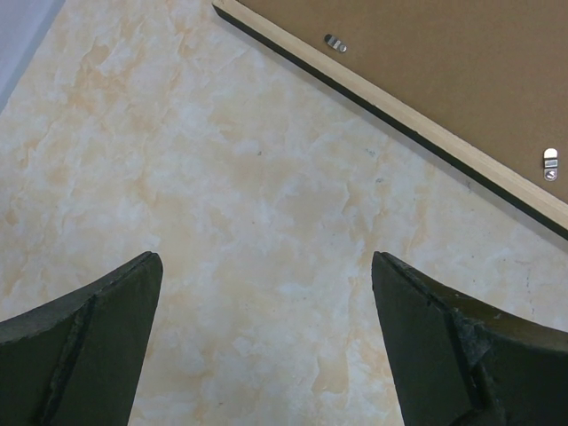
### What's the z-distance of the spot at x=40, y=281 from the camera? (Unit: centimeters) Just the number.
38.6

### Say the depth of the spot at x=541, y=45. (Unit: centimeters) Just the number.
30.4

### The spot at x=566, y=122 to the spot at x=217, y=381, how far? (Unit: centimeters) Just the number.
34.6

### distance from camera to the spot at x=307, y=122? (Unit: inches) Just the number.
13.7

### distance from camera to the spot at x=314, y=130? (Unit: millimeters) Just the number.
345

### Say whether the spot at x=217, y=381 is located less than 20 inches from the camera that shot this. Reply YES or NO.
YES

